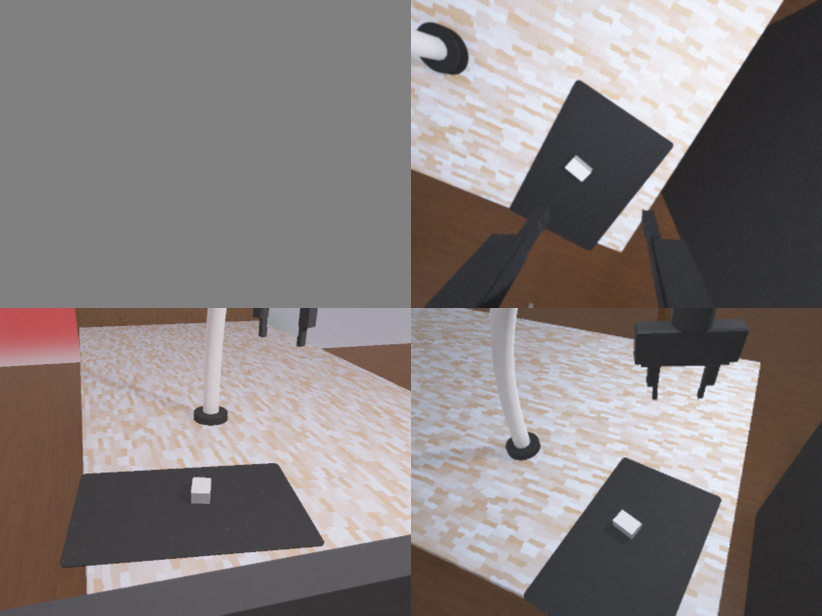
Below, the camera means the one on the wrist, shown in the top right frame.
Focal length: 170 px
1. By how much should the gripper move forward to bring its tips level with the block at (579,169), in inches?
10.2
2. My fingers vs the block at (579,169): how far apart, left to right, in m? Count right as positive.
-0.080
